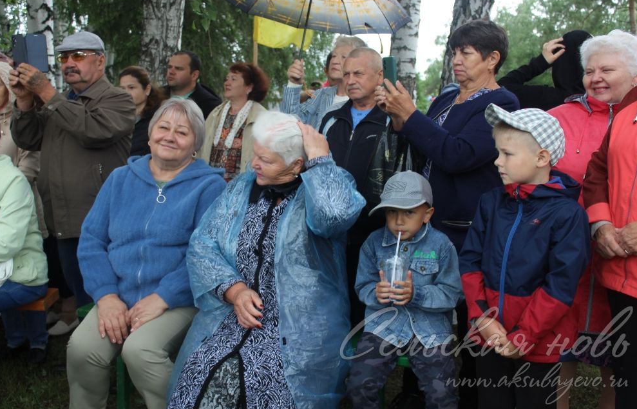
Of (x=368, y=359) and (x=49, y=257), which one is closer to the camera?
(x=368, y=359)

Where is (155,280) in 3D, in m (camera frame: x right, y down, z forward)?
(-0.91, 0.43, 3.45)

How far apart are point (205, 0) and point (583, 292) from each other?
5262 mm

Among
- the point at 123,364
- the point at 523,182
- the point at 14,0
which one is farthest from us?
the point at 14,0

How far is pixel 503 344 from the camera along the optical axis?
2.82 m

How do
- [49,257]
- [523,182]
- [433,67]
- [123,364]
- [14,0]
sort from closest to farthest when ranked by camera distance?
[523,182] < [123,364] < [49,257] < [14,0] < [433,67]

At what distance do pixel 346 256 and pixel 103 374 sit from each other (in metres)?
1.60

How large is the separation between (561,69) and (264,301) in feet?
9.33

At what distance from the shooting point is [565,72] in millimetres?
4472

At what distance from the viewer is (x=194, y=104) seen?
12.2 ft

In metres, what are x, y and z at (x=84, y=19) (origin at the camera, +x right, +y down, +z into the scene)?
(-4.78, -3.77, 12.60)

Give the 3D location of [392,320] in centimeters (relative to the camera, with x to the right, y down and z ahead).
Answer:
(38, 60, 319)

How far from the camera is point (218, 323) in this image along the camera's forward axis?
3180 mm

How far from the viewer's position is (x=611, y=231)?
276cm

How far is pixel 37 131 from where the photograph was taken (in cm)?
440

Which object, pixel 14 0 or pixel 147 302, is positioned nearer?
pixel 147 302

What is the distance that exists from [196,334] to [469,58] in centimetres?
211

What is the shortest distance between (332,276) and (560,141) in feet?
4.33

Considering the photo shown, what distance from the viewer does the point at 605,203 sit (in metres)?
2.89

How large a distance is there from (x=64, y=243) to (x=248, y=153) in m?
1.76

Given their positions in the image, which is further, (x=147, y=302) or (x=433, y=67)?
(x=433, y=67)

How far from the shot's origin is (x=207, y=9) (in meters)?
6.73

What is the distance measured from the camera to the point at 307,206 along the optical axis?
3092 mm
